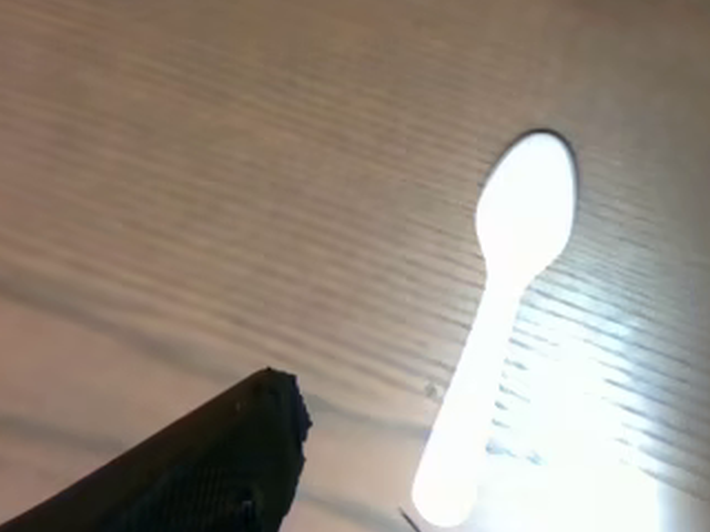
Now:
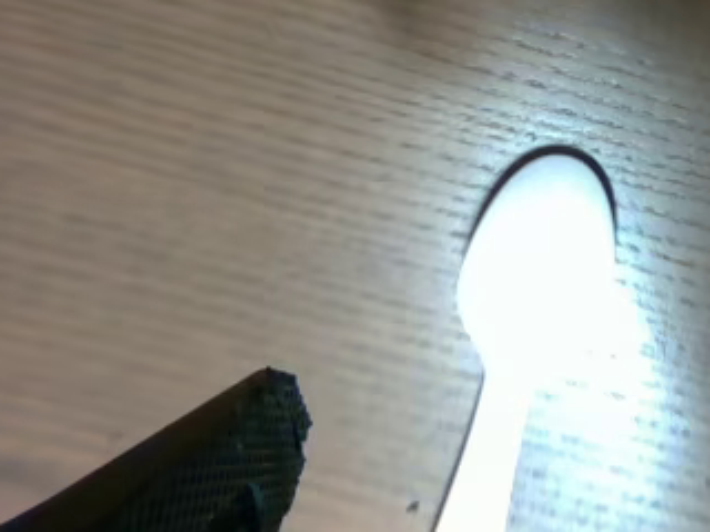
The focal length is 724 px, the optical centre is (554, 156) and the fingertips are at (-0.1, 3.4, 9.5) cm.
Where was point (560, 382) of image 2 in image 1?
[538, 294]
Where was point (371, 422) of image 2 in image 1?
[412, 319]
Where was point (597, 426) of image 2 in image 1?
[566, 329]
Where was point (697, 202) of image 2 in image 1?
[634, 172]
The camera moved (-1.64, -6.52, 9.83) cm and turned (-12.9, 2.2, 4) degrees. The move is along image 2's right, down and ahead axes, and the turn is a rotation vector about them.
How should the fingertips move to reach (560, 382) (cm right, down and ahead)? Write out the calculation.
In image 1: (538, 294)
Lens distortion: small
Corrected for the turn = (538, 294) rotated by (12.9, -2.2, -4) degrees = (514, 131)
Disparity in y = 131 − 382 = -251 px
Pixels from centre = 131 − 156 = -25 px
Depth = (focal length × move down − pixels from centre × move ahead) / disparity = (724 × (-6.52) − (-25) × 9.83) / (-251) = (-4720.48 − (-245.75)) / (-251) = -4474.73 / (-251) = 17.8 cm
Right of the camera = (x − centre x) × depth / focal length = (560 − 554) × 17.8 / 724 = 0.1 cm
Down from the camera = (y − centre y) × depth / focal length = (382 − 156) × 17.8 / 724 = 5.6 cm
From the fingertips = (right, down, depth) − fingertips = (0.1, 5.6, 17.8) − (-0.1, 3.4, 9.5) = (0.2, 2.2, 8.3) cm
Would the fingertips close on that exact spot? no
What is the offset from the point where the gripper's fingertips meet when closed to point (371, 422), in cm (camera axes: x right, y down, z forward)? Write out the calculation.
In image 1: (412, 319)
Lens distortion: small
Corrected for the turn = (412, 319) rotated by (12.9, -2.2, -4) degrees = (393, 164)
Disparity in y = 164 − 422 = -258 px
Pixels from centre = 164 − 156 = 8 px
Depth = (focal length × move down − pixels from centre × move ahead) / disparity = (724 × (-6.52) − 8 × 9.83) / (-258) = (-4720.48 − 78.64) / (-258) = -4799.12 / (-258) = 18.6 cm
Right of the camera = (x − centre x) × depth / focal length = (371 − 554) × 18.6 / 724 = -4.7 cm
Down from the camera = (y − centre y) × depth / focal length = (422 − 156) × 18.6 / 724 = 6.8 cm
From the fingertips = (right, down, depth) − fingertips = (-4.7, 6.8, 18.6) − (-0.1, 3.4, 9.5) = (-4.6, 3.4, 9.1) cm
Would the fingertips close on that exact spot? no
